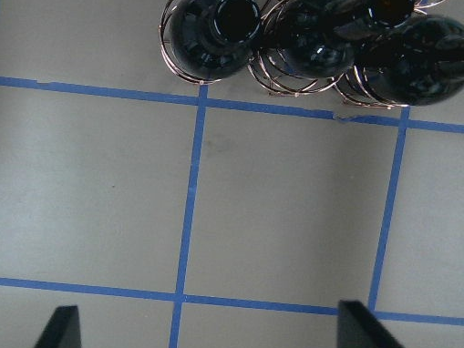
Input: how far ahead of the gripper tips is the bottle located at x=215, y=24 along its axis
Output: Around 85 mm.
Input: For the tool to point directly at the bottle located at x=215, y=24, does it move up or down in the camera picture?
Output: Up.
Input: Identify whether the bottle located at x=215, y=24 is left or right of the gripper in the image.
Output: Right.
